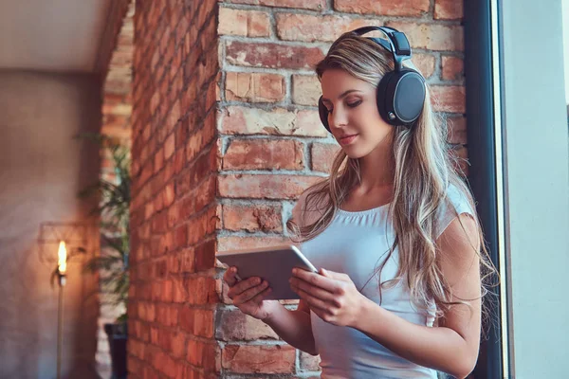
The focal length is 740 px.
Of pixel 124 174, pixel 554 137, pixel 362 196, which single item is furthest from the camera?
pixel 124 174

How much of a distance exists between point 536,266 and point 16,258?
4675 mm

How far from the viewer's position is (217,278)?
174 centimetres

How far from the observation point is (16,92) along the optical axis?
5.74m

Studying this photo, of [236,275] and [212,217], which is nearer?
[236,275]

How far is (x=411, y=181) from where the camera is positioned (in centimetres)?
128

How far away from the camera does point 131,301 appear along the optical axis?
3424 millimetres

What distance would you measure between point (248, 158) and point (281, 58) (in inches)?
10.3

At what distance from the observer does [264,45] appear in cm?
178

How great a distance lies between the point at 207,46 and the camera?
1895mm

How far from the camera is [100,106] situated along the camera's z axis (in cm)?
586

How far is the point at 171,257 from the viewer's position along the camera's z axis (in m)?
2.41

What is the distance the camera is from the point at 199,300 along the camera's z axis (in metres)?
1.93

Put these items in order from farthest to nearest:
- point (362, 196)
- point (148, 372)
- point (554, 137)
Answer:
point (148, 372) → point (554, 137) → point (362, 196)

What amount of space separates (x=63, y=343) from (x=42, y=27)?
7.69 feet

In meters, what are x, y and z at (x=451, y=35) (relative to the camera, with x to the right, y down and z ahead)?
(0.44, -0.40, 1.91)

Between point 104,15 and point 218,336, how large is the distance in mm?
3314

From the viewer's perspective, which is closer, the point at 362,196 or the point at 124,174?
the point at 362,196

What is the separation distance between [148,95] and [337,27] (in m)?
1.42

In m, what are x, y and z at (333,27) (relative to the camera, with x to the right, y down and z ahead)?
(0.12, -0.40, 1.83)

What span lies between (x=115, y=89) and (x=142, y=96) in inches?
102

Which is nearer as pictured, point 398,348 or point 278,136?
point 398,348

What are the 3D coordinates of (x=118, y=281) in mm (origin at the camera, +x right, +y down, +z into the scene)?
(-1047, 581, 4625)
